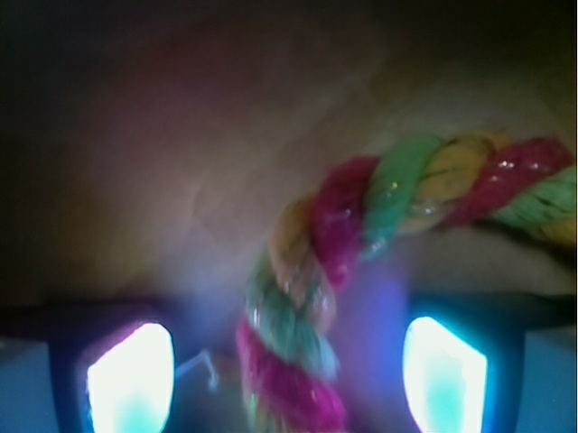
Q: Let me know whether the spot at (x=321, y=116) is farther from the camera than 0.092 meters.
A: No
